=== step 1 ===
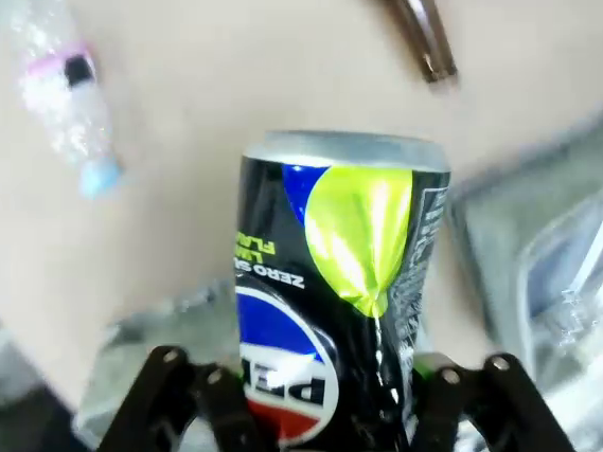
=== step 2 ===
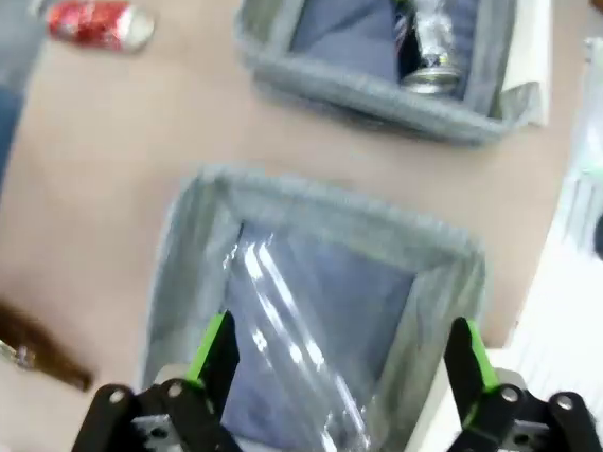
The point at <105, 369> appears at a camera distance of 367mm.
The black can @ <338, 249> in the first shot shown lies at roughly 83mm from the camera.
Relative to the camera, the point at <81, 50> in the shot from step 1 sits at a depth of 223mm.
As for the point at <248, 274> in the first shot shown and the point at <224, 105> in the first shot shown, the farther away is the point at <224, 105> in the first shot shown.
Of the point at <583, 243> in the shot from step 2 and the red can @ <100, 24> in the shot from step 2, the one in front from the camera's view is the red can @ <100, 24> in the shot from step 2.
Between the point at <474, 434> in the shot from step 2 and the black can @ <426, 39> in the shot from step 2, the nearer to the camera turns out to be the point at <474, 434> in the shot from step 2.
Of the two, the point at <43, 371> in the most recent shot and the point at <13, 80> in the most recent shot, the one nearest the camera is the point at <43, 371> in the most recent shot.
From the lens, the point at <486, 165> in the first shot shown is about 299mm away.
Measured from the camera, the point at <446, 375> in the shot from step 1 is 102mm away.
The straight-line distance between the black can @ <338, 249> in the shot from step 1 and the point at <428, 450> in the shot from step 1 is 50mm.
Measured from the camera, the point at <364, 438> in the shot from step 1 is 87mm away.
